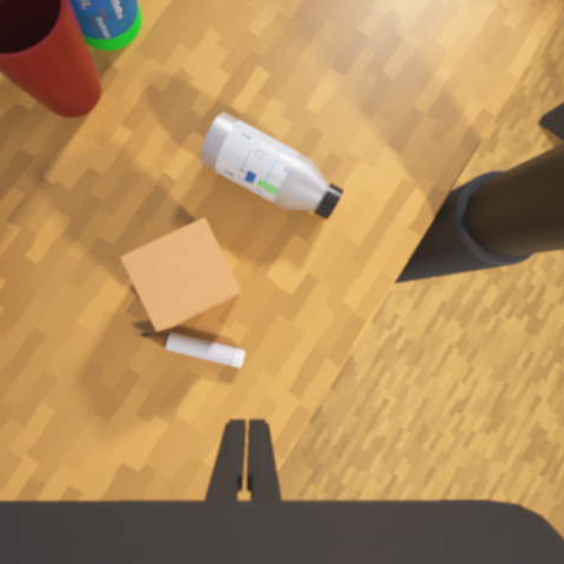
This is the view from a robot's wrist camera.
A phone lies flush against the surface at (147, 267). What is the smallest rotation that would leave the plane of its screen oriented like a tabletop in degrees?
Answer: 0°
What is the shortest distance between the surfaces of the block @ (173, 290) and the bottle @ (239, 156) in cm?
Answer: 5 centimeters
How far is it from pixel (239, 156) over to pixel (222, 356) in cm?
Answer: 17 centimeters
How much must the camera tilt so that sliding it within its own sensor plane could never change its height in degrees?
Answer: 8°
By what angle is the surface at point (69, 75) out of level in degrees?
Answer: 83°
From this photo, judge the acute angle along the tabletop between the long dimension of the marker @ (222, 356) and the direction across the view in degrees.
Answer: 14°
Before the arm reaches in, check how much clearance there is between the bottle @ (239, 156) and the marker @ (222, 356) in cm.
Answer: 13 centimeters
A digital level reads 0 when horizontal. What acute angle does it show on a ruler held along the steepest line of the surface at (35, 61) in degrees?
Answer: 83°
